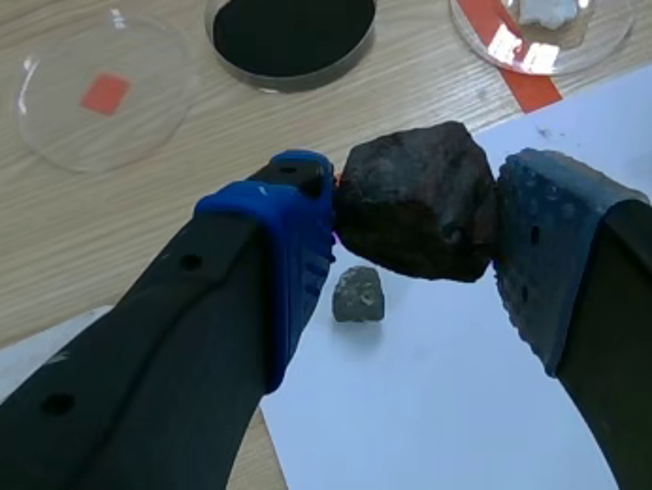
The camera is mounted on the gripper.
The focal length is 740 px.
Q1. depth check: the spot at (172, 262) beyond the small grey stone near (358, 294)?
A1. No

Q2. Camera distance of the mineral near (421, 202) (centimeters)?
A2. Approx. 13.7 centimeters

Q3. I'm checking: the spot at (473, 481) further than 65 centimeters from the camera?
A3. No

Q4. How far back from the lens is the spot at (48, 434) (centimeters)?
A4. Approx. 7.6 centimeters

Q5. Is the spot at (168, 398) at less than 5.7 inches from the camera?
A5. Yes

